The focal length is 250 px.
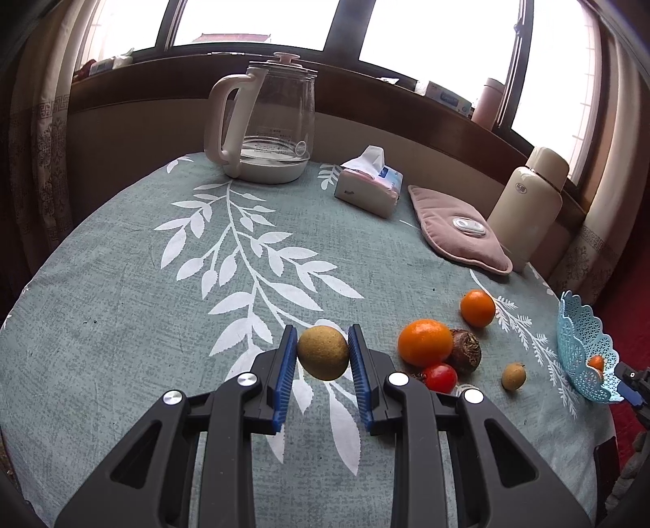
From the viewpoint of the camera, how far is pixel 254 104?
28.1cm

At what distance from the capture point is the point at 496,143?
18.78 inches

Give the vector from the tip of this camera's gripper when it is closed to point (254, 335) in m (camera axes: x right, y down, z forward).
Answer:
(-0.047, 0.011, 0.033)

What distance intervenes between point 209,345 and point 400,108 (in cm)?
56.7

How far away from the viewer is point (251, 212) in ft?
0.90

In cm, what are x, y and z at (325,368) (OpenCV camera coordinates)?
(0.1, 4.9, 11.4)

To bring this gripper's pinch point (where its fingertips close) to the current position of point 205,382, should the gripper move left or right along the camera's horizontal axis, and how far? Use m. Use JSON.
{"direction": "left", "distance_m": 0.070}

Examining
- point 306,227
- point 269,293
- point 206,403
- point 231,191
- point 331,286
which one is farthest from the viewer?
point 231,191

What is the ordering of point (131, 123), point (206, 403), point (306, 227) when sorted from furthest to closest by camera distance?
point (131, 123), point (306, 227), point (206, 403)

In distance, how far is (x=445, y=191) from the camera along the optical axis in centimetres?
57.0

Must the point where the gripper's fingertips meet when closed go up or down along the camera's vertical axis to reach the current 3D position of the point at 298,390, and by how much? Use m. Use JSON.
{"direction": "down", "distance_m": 0.041}

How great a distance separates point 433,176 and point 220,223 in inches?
20.55

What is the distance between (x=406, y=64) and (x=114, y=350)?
2.700ft

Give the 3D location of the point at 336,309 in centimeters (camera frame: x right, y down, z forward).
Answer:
(1.1, 3.3, 20.1)

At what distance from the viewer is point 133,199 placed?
0.735ft

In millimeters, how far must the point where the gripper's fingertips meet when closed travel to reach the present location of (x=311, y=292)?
81

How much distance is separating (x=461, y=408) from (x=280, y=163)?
1.220 ft

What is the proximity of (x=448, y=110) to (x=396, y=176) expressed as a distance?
0.27 metres

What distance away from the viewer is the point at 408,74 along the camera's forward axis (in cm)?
51.5

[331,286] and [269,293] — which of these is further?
[331,286]

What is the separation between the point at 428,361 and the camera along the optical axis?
6.28 inches

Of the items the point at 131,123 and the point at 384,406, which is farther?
the point at 131,123

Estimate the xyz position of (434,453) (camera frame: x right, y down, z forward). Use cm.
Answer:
(2.8, 4.7, 4.5)

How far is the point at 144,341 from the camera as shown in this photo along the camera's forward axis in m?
0.13

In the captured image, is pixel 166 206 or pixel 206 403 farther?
pixel 166 206

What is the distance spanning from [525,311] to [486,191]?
0.43 m

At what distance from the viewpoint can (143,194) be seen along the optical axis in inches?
9.28
